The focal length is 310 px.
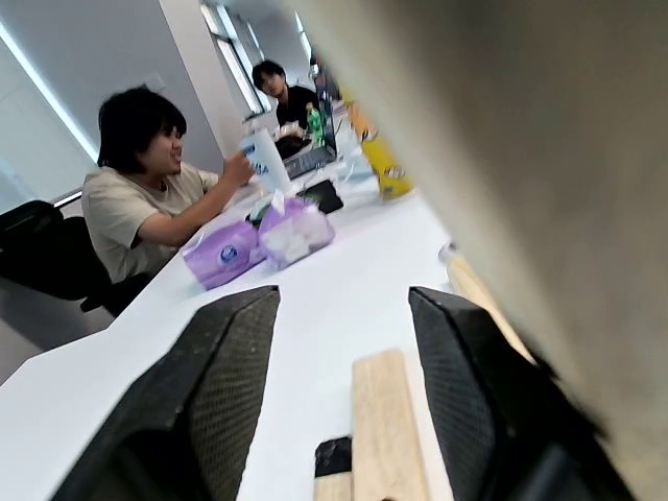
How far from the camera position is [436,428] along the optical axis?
3.08 inches

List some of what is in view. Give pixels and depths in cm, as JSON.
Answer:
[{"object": "loose leg", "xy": [386, 439], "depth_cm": 17.5}]

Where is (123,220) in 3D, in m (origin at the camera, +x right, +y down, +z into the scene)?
(-0.636, -0.154, 0.932)

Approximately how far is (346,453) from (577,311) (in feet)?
0.571

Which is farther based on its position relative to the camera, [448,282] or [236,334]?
[448,282]

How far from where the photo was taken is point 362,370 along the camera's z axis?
0.718 feet

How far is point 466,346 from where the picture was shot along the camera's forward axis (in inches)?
2.48

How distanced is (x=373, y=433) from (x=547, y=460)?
148 millimetres

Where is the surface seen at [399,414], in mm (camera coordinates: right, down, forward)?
(34, 82, 184)

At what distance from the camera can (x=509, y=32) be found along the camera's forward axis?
0.042 metres

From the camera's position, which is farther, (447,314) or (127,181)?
(127,181)

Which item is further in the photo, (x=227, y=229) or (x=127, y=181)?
(x=127, y=181)

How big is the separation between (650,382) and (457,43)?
6.1 centimetres

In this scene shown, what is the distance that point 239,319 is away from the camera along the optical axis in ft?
0.237

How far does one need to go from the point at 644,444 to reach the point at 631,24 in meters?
0.062

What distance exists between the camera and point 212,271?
0.494 metres

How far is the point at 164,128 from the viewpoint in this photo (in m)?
0.994

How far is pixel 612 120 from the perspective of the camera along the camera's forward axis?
45 mm
